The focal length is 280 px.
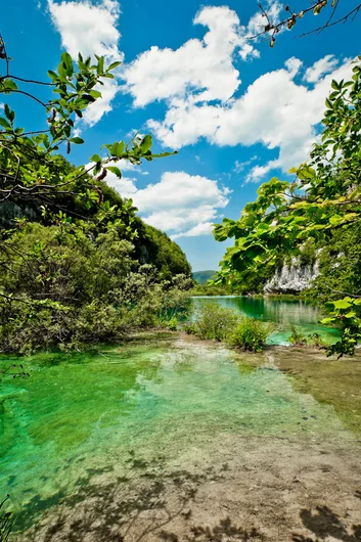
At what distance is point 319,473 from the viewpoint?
5226 mm

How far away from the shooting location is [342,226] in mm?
3175

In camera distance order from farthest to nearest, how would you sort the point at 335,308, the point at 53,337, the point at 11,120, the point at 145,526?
the point at 53,337
the point at 145,526
the point at 335,308
the point at 11,120

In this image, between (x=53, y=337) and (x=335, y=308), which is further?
(x=53, y=337)

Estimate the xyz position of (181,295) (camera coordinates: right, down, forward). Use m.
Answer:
(0.08, 2.53, 28.79)

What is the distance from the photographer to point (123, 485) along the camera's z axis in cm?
521

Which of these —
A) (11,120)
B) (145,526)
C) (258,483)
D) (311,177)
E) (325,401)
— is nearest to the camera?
(11,120)

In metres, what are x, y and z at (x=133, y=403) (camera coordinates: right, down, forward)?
(-1.68, 4.74, 9.77)

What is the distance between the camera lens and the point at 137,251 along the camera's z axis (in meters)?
70.2

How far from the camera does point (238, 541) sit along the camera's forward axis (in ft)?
12.2

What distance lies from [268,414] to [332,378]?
5.28m

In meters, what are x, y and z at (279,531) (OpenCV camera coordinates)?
(1.41, 3.70, 3.85)

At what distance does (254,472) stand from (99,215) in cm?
563

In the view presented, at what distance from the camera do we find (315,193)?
3974 mm

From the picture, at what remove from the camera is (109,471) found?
5.73m

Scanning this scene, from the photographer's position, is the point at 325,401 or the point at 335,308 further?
the point at 325,401

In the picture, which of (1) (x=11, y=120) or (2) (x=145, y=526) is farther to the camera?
(2) (x=145, y=526)

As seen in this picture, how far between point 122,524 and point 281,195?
5.33 metres

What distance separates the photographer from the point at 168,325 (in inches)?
1059

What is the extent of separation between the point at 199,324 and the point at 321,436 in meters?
15.5

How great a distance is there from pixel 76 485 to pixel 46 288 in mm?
15014

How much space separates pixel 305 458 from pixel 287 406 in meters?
3.58

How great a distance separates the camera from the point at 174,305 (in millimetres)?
28656
